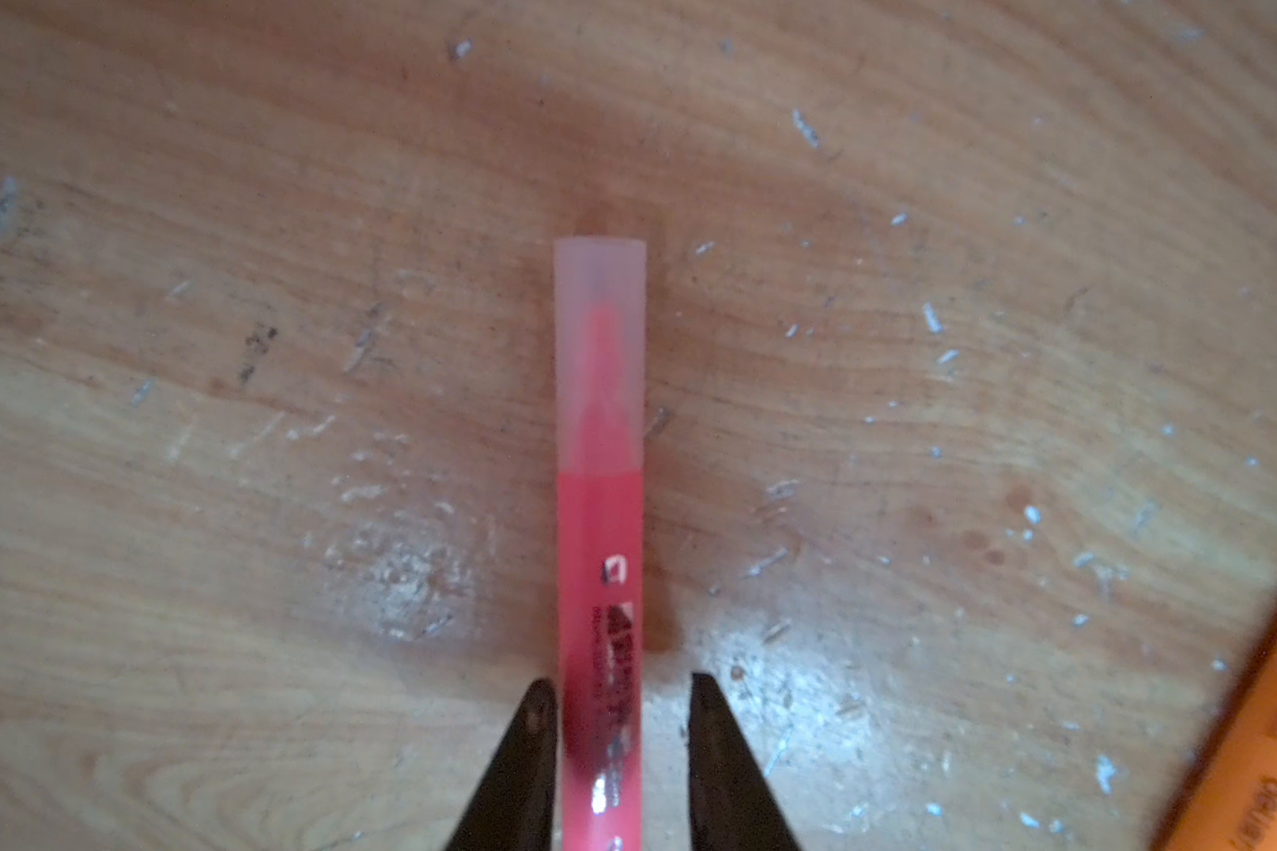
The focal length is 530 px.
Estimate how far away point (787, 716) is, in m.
0.107
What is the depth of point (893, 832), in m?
0.112
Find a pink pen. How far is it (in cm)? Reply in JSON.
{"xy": [607, 689], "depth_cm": 8.9}
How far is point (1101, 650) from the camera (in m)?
0.106
